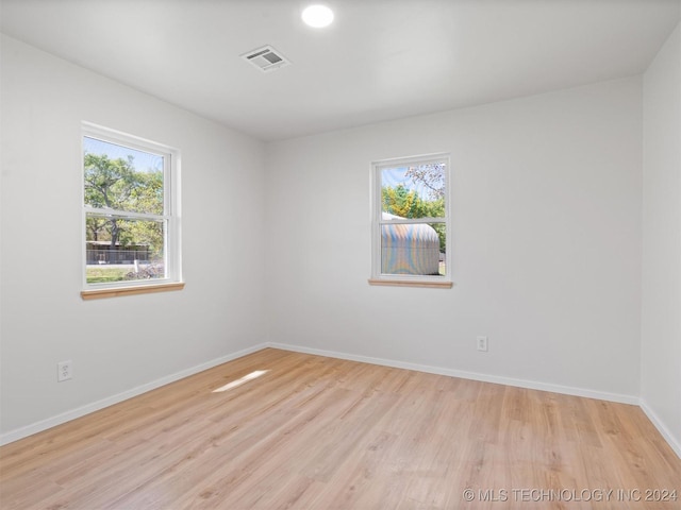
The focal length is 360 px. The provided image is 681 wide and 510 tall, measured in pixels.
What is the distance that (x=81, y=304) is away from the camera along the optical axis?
2594 mm

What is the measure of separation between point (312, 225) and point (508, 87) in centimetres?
231

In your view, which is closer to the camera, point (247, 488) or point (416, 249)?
point (247, 488)

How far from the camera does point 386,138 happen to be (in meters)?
3.69

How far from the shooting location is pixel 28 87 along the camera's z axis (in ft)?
7.53

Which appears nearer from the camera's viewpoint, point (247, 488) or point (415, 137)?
point (247, 488)

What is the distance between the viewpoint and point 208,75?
270 cm

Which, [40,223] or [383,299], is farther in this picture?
[383,299]

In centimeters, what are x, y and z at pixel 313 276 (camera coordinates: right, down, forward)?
(-31, 25, 414)

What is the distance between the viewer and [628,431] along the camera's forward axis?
2.32 meters

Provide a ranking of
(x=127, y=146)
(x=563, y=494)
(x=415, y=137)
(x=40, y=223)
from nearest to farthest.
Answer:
(x=563, y=494)
(x=40, y=223)
(x=127, y=146)
(x=415, y=137)

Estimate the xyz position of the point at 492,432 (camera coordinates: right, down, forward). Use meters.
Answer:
(0.97, 1.15, 2.32)

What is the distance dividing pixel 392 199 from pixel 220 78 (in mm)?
1946

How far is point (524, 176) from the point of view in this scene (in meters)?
3.08

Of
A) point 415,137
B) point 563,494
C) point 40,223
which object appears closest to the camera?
point 563,494

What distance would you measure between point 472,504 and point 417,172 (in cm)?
282

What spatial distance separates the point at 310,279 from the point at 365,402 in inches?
66.4

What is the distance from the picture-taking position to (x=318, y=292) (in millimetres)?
4109

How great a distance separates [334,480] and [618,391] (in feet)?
7.80

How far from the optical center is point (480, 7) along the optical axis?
1947 mm

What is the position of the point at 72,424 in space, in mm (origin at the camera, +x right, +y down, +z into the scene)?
(-1810, 1148, 2443)

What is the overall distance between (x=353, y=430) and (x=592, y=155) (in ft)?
9.02

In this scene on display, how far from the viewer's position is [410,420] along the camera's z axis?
8.21 feet
